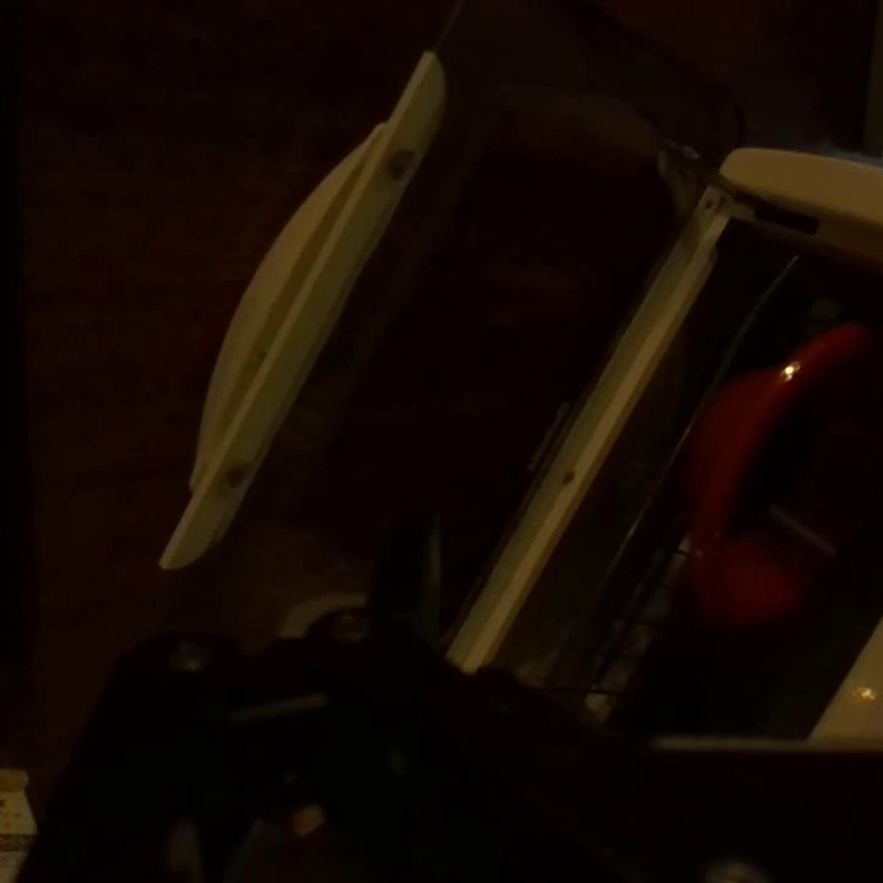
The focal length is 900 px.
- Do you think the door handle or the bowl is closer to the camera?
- the door handle
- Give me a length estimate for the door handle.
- 20 centimeters
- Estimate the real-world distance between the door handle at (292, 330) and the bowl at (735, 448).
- 18 centimeters
